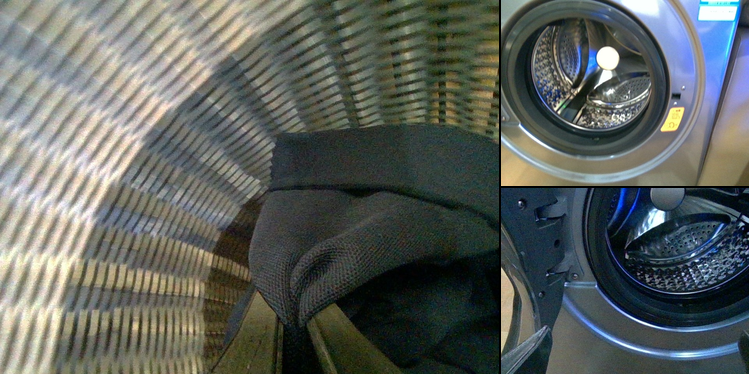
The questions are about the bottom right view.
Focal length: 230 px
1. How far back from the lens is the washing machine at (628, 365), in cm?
Approximately 52.0 cm
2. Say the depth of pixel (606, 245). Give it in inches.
Approximately 15.2 in
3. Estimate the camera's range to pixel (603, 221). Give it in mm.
Approximately 359 mm
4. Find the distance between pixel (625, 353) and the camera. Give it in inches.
Approximately 19.7 in
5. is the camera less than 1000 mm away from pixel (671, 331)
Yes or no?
Yes
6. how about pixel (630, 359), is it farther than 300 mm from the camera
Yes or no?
Yes
